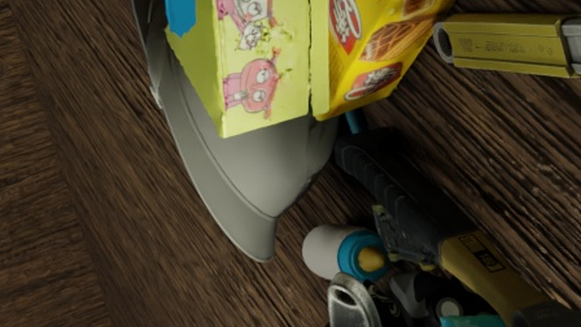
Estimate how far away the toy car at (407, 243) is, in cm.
89.9
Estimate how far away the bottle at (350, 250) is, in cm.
101.6
